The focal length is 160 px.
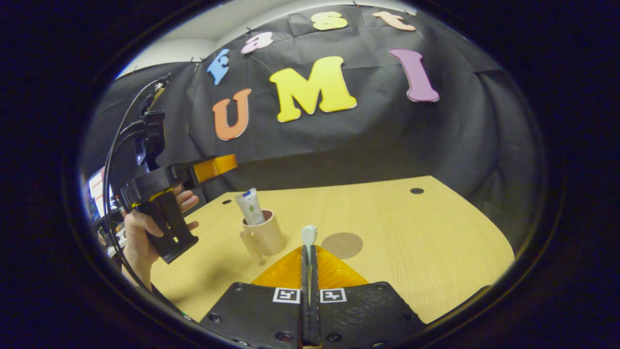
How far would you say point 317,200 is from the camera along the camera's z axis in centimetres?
56.4

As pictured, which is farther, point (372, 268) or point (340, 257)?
point (340, 257)

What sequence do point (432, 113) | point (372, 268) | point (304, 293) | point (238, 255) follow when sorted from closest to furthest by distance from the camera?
point (304, 293) < point (372, 268) < point (238, 255) < point (432, 113)

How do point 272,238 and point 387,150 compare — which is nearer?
point 272,238

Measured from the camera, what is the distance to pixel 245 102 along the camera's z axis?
689mm

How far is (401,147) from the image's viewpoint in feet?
1.72

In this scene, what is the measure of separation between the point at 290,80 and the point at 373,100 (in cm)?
38.8

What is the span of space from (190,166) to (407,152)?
0.67 meters

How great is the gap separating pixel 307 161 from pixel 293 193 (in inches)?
6.68

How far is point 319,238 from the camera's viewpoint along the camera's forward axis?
34.6cm

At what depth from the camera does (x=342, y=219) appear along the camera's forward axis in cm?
41.1

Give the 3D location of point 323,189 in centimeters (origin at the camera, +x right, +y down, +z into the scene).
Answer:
(4.9, 4.9, 66.1)

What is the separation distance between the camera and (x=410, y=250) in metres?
0.23

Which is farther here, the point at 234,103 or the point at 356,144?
the point at 234,103

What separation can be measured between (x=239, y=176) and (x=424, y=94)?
1.00m

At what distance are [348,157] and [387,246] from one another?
428mm

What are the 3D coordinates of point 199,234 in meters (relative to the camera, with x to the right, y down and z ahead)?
(-0.427, 0.238, 0.441)

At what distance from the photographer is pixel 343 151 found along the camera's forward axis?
602mm

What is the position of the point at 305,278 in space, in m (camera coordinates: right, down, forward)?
(-0.004, 0.076, 0.086)

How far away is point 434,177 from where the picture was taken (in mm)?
524

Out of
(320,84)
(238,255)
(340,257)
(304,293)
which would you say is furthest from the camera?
(320,84)

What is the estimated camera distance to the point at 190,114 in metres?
0.82

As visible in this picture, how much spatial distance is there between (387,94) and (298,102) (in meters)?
0.38
